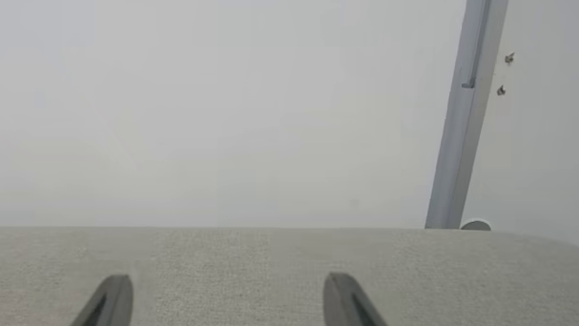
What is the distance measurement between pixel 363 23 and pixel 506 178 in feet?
0.959

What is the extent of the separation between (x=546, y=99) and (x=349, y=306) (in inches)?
24.65

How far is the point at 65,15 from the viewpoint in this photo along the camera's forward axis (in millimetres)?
521

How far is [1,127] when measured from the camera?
55.8 centimetres

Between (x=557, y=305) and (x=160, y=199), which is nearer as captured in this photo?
(x=557, y=305)

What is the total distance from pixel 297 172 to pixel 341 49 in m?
0.158

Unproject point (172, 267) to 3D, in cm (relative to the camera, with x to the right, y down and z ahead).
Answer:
(-9.3, 8.4, 36.5)

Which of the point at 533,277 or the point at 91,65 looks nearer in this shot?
the point at 533,277

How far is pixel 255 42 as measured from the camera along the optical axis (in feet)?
1.823

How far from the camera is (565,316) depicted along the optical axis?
343 mm

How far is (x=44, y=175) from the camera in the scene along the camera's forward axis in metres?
0.589

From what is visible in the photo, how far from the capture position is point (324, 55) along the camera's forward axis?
1.868 ft

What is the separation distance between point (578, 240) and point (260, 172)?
1.533 feet

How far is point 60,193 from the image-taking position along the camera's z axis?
599mm

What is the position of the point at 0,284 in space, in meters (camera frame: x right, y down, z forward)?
(-0.222, 0.093, 0.330)

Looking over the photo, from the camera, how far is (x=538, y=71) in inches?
24.38

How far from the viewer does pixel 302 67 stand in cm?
57.2

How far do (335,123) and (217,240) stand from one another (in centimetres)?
25.4

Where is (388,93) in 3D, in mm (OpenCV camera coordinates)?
(115, -81, 593)

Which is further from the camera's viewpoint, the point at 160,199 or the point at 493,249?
the point at 160,199

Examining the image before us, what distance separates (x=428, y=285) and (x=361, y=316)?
0.951 feet
